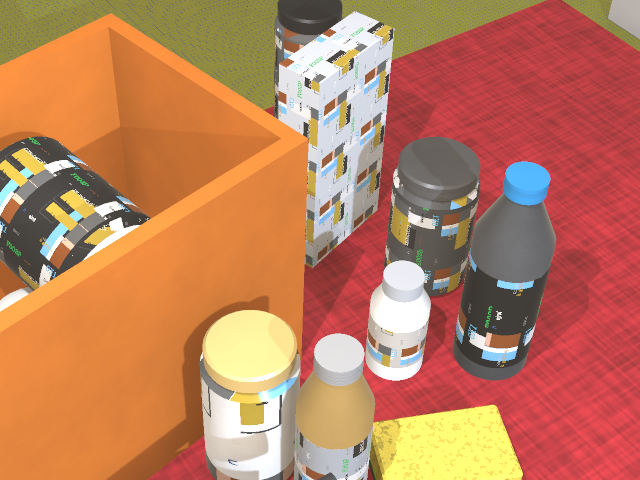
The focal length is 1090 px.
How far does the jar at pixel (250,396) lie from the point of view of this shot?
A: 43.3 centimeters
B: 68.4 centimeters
B
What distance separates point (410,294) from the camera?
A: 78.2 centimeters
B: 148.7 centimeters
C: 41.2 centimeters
A
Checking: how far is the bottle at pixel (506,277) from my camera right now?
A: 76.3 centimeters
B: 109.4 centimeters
A
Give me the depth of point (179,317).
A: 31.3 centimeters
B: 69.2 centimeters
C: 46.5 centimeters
B
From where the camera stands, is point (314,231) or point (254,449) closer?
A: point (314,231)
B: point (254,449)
B
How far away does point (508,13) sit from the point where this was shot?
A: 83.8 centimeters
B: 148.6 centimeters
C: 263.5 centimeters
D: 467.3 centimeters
C
